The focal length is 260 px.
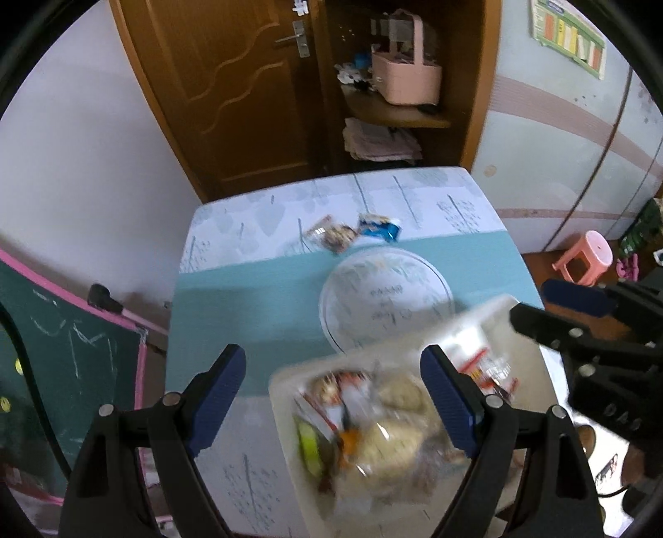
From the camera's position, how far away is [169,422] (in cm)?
5.9

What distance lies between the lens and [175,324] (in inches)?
15.50

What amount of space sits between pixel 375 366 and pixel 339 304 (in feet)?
0.38

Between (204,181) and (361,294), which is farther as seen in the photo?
(204,181)

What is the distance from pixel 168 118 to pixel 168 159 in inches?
9.25

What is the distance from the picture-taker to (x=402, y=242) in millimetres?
426

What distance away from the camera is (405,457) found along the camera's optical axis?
20.2 centimetres

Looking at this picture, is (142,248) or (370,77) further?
(142,248)

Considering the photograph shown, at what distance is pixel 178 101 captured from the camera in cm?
85.9

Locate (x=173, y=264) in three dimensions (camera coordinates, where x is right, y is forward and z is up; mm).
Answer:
(-816, 1146, 83)

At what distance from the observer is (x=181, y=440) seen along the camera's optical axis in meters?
0.05

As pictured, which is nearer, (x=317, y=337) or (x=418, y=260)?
(x=317, y=337)

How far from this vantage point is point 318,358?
0.34 meters

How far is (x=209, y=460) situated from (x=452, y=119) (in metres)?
0.97

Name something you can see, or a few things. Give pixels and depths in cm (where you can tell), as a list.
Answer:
- table (249, 298): 40.3 cm
- pink stool (586, 257)
- wooden door (232, 95): 91.5 cm
- pink basket (408, 75): 53.2 cm
- green chalkboard (62, 364)
- brown snack packet (334, 236): 41.1 cm

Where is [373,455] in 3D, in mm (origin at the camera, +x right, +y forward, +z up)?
(43, 202, -169)

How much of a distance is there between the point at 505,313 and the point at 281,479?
37.1 cm

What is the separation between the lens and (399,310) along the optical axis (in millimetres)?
365
